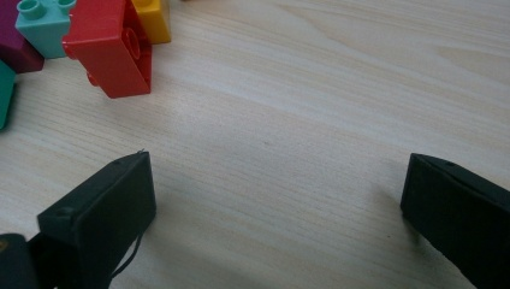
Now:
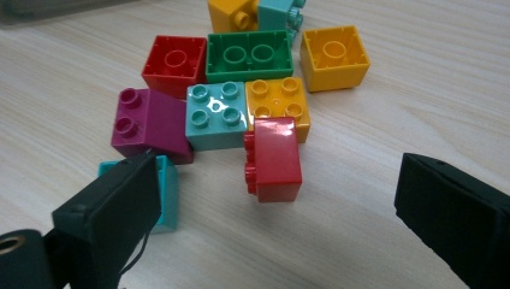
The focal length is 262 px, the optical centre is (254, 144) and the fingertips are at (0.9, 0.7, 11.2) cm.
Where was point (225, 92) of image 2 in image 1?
out of view
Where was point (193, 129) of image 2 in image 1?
[24, 20]
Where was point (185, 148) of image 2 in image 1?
[19, 45]
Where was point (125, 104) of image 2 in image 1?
out of view
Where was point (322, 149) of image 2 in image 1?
[188, 47]
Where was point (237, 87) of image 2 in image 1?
out of view
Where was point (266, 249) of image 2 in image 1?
[111, 141]
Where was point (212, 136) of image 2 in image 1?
[51, 29]
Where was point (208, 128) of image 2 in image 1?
[43, 18]
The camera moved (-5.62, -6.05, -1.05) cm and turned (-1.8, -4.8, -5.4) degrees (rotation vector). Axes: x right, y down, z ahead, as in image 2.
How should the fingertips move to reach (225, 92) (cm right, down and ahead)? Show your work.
Same point in image 1: out of view, so can't triangulate
Estimated depth ≈ 14.2 cm
Right of the camera = (x - centre x) × depth / focal length = (225 - 254) × 14.2 / 262 = -1.6 cm
Down from the camera = (y - centre y) × depth / focal length = (92 - 144) × 14.2 / 262 = -2.8 cm
Offset = (right, down, depth) - fingertips = (-1.6, -2.8, 14.2) - (0.9, 0.7, 11.2) = (-2.5, -3.5, 3.0) cm
If I closed now, would that point be between the fingertips? no
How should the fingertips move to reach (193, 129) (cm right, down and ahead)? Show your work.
Same point in image 1: (24, 20)
Lens distortion: small
Without the rotation = (24, 20) rotated by (1.8, 4.8, 5.4) degrees = (69, -1)
Parallax in y = -1 - 129 = -130 px
Pixels from centre = -1 - 144 = -145 px
Depth = (focal length × move down - pixels from centre × move ahead) / parallax = (262 × (-6.05) - (-145) × (-1.05)) / (-130) = (-1585.1 - 152.25) / (-130) = -1737.35 / (-130) = 13.4 cm
Right of the camera = (x - centre x) × depth / focal length = (193 - 254) × 13.4 / 262 = -3.1 cm
Down from the camera = (y - centre y) × depth / focal length = (129 - 144) × 13.4 / 262 = -0.8 cm
Offset = (right, down, depth) - fingertips = (-3.1, -0.8, 13.4) - (0.9, 0.7, 11.2) = (-4.0, -1.5, 2.2) cm
If I closed now, would that point be between the fingertips? no
